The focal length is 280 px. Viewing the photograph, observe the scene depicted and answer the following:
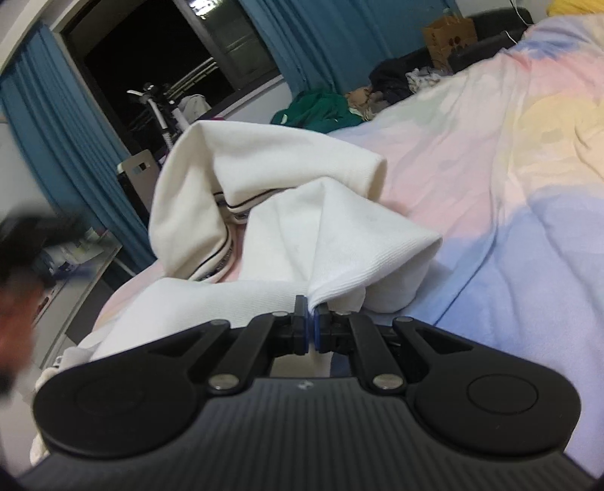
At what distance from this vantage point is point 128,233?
1732 mm

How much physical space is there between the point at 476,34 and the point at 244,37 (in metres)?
1.465

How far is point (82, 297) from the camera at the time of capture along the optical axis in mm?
1163

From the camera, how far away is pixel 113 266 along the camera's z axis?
180.3cm

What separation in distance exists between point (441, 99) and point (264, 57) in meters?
1.499

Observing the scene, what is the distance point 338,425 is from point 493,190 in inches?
11.61

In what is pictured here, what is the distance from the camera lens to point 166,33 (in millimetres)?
1377

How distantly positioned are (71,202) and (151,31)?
1.382m

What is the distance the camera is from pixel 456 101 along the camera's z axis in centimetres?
43.9

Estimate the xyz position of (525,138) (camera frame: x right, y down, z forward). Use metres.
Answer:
(0.295, -0.136, 0.280)

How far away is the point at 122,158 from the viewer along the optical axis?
1.522 m

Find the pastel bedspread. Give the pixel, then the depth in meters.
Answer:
[510,181], 0.248 meters

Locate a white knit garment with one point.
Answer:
[287, 223]

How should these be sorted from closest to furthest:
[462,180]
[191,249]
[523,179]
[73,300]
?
[523,179]
[462,180]
[191,249]
[73,300]

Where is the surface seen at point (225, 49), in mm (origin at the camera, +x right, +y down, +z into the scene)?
(-536, -1228, 1474)

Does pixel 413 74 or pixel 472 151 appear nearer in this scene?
pixel 472 151

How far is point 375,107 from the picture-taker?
4.012 ft

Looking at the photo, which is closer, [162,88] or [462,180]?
[462,180]

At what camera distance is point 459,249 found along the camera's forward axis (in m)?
0.223
